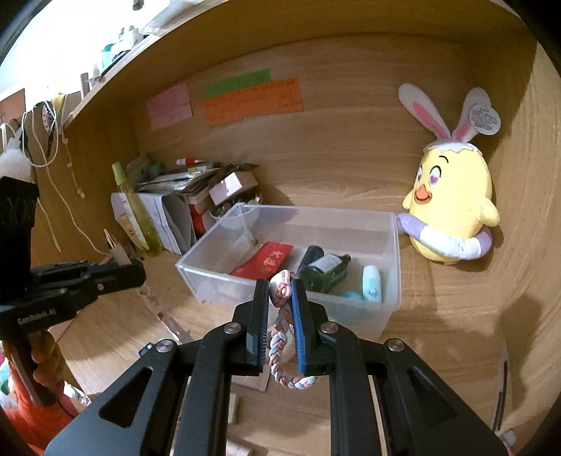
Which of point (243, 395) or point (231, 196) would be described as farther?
point (231, 196)

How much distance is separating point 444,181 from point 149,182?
53.4cm

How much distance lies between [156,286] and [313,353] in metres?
0.359

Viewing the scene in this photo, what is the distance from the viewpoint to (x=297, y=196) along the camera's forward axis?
43.8cm

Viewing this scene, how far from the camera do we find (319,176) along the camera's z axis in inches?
15.74

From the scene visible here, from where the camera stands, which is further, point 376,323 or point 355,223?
point 355,223

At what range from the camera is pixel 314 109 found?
32.8 cm

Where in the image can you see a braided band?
(282, 315)

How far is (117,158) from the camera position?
0.434 meters

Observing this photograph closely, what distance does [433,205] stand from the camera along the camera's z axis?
8.78 inches

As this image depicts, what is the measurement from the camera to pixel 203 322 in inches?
10.56

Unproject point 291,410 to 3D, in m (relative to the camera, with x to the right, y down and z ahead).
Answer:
(0.014, 0.172, 0.157)

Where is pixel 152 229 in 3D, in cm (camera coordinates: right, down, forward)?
(-26.7, -0.6, 41.1)

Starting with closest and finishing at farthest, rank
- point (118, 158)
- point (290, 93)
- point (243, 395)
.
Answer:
point (243, 395)
point (290, 93)
point (118, 158)

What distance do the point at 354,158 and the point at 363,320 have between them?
283 millimetres

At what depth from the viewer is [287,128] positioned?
36.6 cm

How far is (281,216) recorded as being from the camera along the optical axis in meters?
0.347

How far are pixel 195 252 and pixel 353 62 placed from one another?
38.6cm
